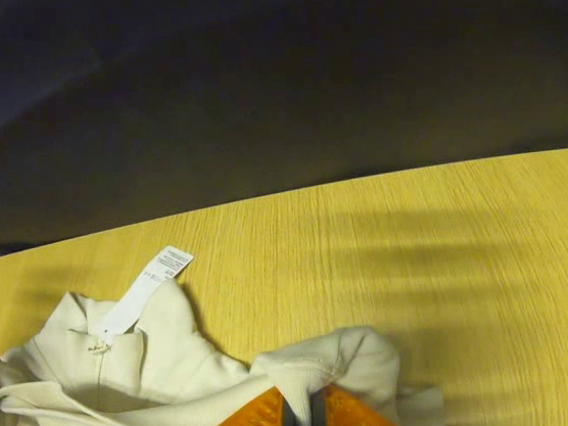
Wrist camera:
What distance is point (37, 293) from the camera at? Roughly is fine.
Around 308 mm.

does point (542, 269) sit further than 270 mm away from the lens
Nope.

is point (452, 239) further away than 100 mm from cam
Yep.

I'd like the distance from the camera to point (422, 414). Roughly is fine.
Around 134 mm.

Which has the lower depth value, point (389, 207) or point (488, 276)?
Point (488, 276).

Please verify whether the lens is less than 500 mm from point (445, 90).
Yep.

